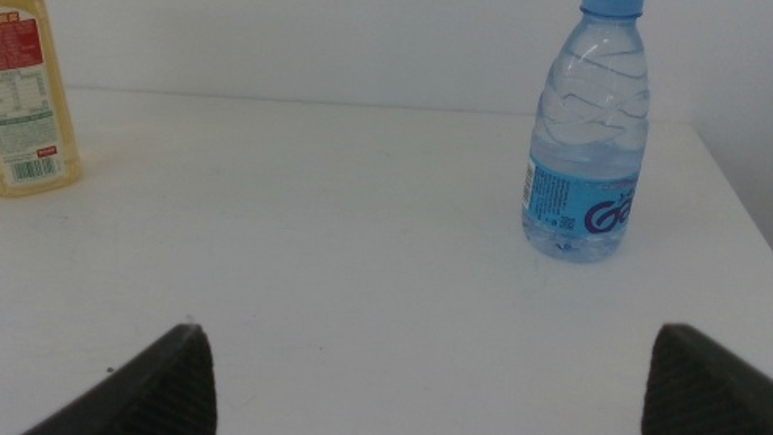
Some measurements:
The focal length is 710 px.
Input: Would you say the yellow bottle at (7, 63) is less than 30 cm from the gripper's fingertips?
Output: No.
